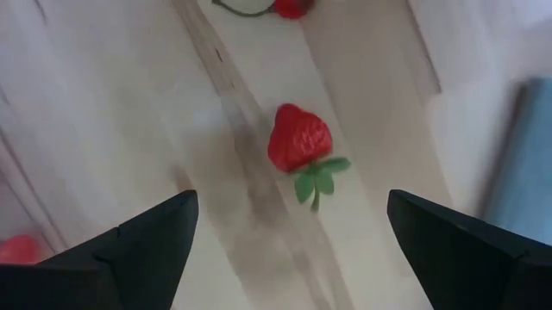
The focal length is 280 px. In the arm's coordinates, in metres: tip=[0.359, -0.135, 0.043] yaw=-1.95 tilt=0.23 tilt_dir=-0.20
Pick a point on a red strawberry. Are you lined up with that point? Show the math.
Red strawberry: at (298, 139)
Where the gripper would land: (299, 185)
Gap right in the image: about 0.000 m
Gap up in the image: about 0.022 m
Image right, in the arm's axes = (cos(yaw), sin(yaw)) = (cos(-1.95), sin(-1.95)) = (-0.370, -0.929)
Image up, in the arm's axes = (-sin(yaw), cos(yaw)) = (0.929, -0.370)
Move = gap right * image right + gap up * image up = 0.000 * (-0.370, -0.929) + 0.022 * (0.929, -0.370) = (0.020, -0.008) m
Goal = tip + move = (0.359, -0.135) + (0.020, -0.008) = (0.379, -0.143) m
Length of the move = sqrt(0.020^2 + (-0.008)^2) = 0.022 m
Lined up (within 0.02 m)? 0.022 >= 0.02, so no
